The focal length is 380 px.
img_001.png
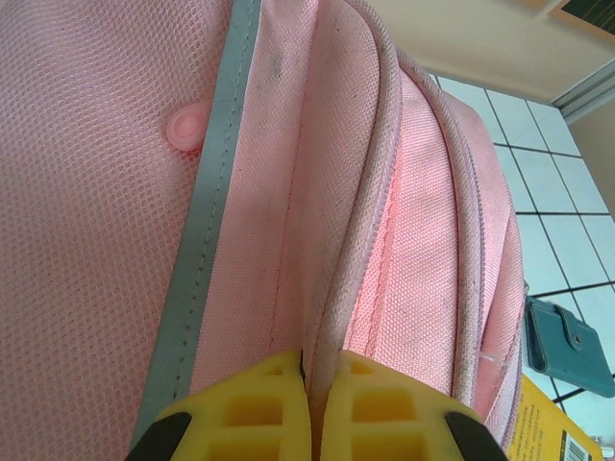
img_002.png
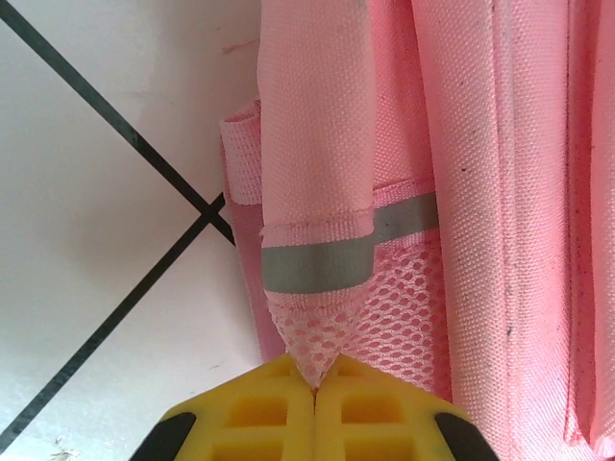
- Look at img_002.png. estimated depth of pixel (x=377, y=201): 9.6 cm.
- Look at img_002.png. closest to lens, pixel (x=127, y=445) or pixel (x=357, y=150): Pixel (x=357, y=150).
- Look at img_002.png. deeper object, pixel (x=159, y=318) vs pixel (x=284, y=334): Pixel (x=159, y=318).
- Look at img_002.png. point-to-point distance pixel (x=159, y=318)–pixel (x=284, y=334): 5.8 cm.
